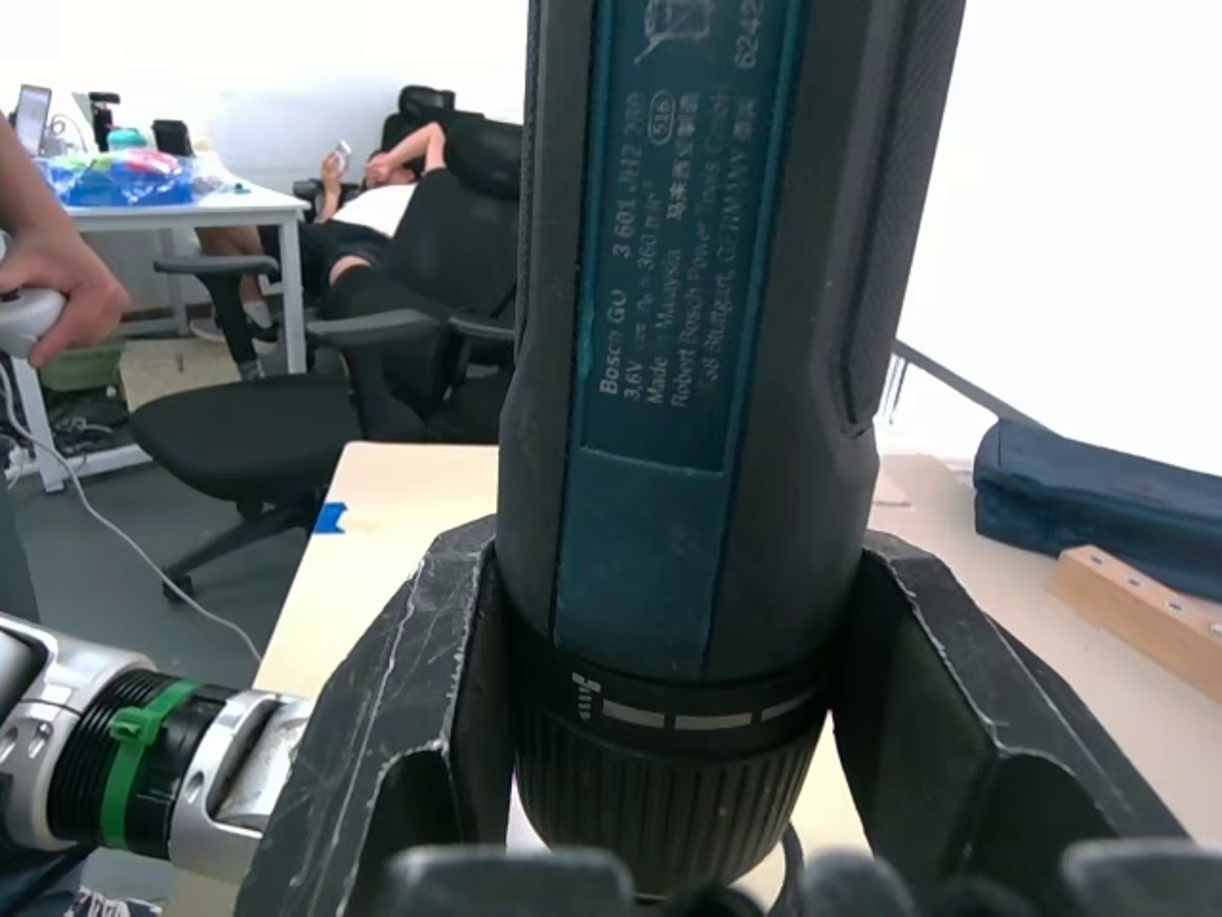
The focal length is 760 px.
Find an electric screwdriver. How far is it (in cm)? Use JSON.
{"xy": [728, 157], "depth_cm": 5.6}
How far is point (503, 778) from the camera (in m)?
0.071
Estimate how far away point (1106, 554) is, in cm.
53.3
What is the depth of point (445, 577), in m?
0.073
